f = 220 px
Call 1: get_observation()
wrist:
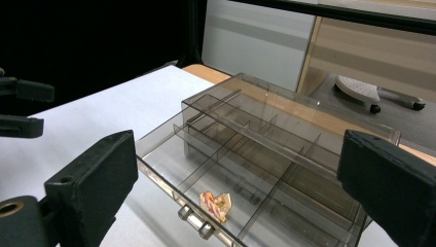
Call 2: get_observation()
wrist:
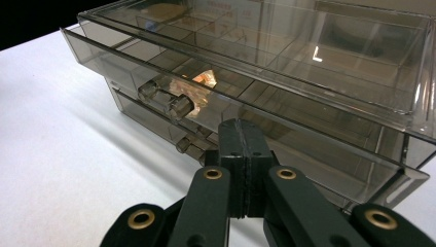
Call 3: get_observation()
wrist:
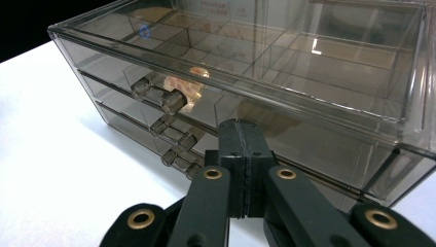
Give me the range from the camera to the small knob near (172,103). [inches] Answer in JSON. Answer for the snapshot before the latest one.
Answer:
{"answer_in": 4.7}
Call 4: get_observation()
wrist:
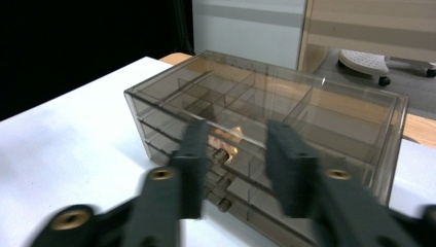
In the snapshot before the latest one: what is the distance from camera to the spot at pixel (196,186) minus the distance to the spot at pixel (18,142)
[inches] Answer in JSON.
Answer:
{"answer_in": -6.7}
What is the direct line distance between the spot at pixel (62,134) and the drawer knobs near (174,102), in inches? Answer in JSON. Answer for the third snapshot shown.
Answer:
{"answer_in": 7.9}
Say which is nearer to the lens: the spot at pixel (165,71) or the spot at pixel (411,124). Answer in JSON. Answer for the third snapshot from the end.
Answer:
{"answer": "spot at pixel (411,124)"}
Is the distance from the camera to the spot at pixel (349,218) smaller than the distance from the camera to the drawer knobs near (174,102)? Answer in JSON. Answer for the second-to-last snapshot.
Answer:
{"answer": true}
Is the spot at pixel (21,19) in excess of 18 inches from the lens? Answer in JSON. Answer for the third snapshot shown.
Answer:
{"answer": true}
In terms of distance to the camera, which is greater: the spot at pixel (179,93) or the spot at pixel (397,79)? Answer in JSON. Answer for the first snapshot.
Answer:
{"answer": "spot at pixel (397,79)"}
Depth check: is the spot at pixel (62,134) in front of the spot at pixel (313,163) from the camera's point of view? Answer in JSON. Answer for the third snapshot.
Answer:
{"answer": false}
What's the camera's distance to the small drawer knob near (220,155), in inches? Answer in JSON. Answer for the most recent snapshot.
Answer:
{"answer_in": 7.1}
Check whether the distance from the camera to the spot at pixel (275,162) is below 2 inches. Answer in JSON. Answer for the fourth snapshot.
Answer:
{"answer": false}
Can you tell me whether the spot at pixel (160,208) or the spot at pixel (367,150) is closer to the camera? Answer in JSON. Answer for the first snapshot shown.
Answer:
{"answer": "spot at pixel (367,150)"}
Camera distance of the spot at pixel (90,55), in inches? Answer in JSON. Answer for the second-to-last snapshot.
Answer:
{"answer_in": 6.2}
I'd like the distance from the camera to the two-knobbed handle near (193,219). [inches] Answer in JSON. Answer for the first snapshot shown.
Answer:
{"answer_in": 7.6}
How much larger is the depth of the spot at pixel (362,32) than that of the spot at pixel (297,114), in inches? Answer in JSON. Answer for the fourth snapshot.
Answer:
{"answer_in": 34.5}
